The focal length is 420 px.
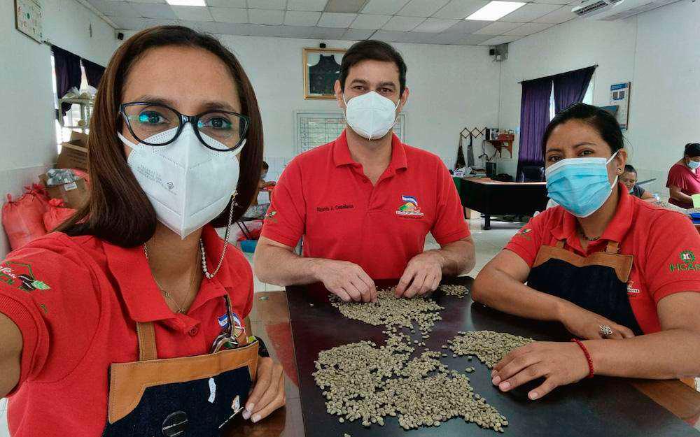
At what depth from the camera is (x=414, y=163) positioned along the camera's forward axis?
6.81ft

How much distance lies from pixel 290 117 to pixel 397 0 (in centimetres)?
344

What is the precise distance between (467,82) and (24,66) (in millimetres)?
8062

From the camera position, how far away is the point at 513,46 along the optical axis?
9.10 m

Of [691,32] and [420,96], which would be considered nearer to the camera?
[691,32]

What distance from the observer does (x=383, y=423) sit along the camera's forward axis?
80 centimetres

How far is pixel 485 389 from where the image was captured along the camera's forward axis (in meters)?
0.92

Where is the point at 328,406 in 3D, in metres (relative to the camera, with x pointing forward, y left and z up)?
(0.84, 0.04, -0.38)

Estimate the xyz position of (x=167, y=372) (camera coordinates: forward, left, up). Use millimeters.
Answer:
(788, 339, -286)

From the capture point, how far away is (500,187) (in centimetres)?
706

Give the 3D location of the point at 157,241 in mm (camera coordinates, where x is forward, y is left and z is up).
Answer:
(964, 439, -53)

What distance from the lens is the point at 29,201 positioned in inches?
164

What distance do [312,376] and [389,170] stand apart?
1.23 meters

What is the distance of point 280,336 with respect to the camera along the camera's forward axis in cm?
131

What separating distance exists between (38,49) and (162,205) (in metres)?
5.55

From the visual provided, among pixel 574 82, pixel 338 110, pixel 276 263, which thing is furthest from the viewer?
pixel 338 110

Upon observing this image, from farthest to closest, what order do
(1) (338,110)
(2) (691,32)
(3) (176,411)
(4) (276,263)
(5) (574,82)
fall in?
(1) (338,110) > (5) (574,82) > (2) (691,32) > (4) (276,263) > (3) (176,411)

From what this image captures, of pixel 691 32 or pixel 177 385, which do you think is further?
pixel 691 32

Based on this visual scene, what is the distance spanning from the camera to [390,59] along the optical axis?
1936 millimetres

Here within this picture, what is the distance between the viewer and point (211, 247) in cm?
112

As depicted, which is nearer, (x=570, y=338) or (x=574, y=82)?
(x=570, y=338)

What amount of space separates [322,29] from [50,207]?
18.2 feet

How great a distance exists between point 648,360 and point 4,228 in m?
5.05
